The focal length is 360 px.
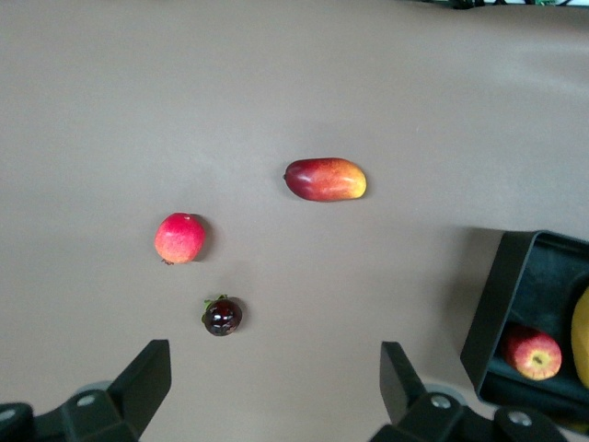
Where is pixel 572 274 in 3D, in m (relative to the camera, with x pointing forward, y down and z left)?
(0.538, 0.076, -0.420)

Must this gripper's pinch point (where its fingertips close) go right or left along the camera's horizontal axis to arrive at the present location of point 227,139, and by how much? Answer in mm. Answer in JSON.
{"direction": "left", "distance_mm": 104}

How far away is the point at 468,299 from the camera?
1.844 feet

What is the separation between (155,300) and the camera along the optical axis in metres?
0.625

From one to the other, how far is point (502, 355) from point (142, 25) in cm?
79.2

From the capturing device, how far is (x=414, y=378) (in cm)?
11.9

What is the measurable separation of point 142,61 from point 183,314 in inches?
17.18

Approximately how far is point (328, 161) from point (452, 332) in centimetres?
33.8

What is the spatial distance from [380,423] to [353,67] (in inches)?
22.90

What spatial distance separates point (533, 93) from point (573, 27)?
0.338 feet

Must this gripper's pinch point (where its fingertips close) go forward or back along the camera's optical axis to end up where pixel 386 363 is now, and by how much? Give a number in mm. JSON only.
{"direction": "back", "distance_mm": 24}

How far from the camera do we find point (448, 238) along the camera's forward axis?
558 millimetres

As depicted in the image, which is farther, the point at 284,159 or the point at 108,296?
the point at 108,296

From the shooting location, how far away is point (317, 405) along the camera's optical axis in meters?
0.605

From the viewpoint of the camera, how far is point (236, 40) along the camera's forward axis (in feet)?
1.880

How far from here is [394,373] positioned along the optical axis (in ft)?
0.415

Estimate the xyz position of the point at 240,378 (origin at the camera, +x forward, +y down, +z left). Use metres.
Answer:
(0.618, 0.268, 0.099)

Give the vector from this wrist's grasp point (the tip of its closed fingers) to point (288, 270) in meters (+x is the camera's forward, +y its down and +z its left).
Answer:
(0.428, 0.013, 0.004)

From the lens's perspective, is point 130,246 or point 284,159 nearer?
point 284,159

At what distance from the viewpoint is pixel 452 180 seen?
1.806ft

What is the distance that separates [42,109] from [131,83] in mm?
172

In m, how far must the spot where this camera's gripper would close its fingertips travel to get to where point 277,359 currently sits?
0.474

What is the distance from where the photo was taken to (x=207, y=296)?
613 millimetres

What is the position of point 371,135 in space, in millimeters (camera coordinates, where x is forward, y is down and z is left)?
(559, -140, -116)
